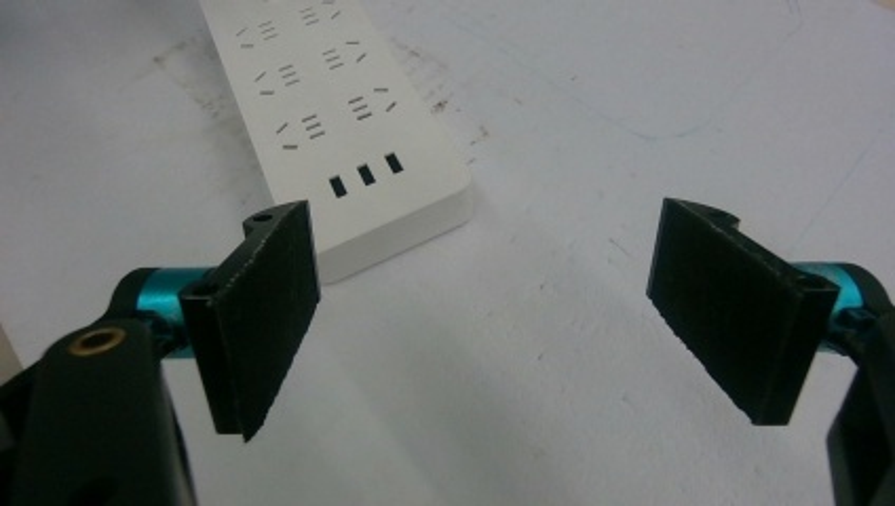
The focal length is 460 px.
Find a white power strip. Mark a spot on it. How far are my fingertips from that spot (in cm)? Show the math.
Where the fingertips would meet: pixel (483, 279), depth: about 11.2 cm
White power strip: pixel (355, 152), depth: about 21.8 cm
Forward = object depth - fingertip depth = 21.8 - 11.2 = 10.6 cm
Right of the fingertips: about -5.2 cm
Down from the fingertips: about -5.4 cm
Straight-line distance = sqrt(forward^2 + right^2 + down^2) = sqrt(10.6^2 + (-5.2)^2 + (-5.4)^2) = 13.0 cm
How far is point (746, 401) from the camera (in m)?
0.081
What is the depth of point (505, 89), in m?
0.274
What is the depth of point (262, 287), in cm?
8.6
